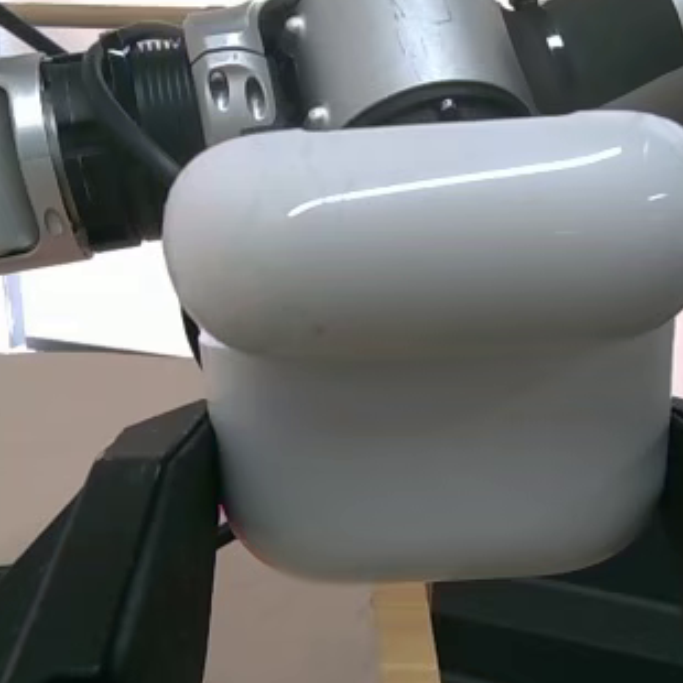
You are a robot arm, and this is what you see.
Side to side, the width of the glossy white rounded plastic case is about 4.8 cm.
